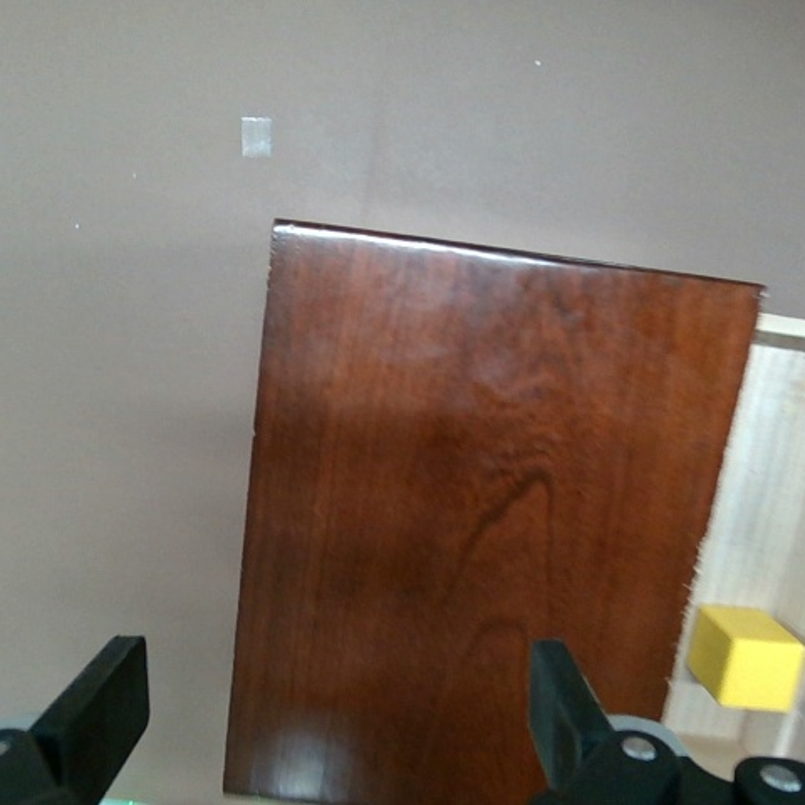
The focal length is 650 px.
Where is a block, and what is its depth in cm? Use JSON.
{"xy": [747, 654], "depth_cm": 42.0}
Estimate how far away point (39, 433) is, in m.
0.57
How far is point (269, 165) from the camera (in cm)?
52.4
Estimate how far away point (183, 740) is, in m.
0.63
